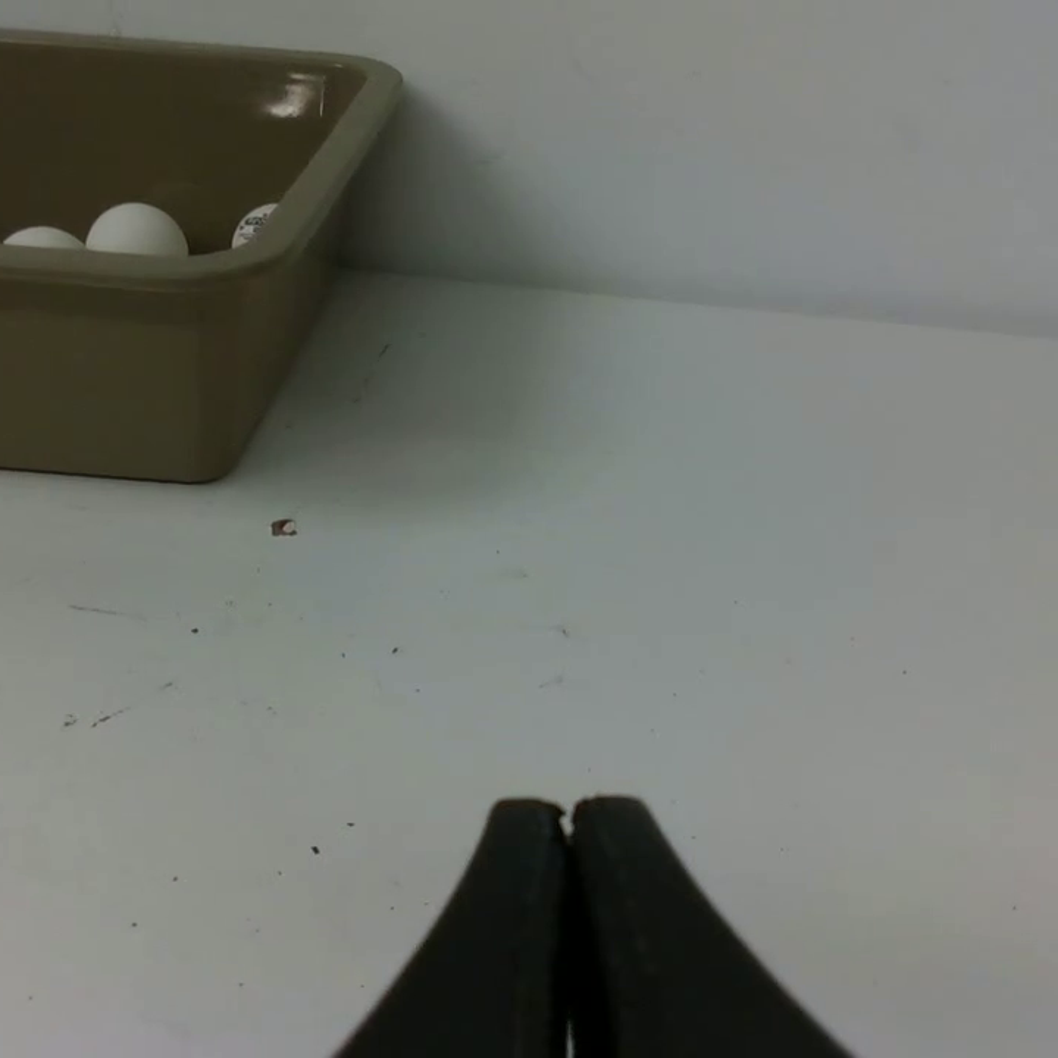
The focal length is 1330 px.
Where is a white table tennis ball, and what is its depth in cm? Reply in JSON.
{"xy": [134, 229], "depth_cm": 51.3}
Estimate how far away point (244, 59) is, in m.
0.54
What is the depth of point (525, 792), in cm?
34.0
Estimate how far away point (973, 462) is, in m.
0.48
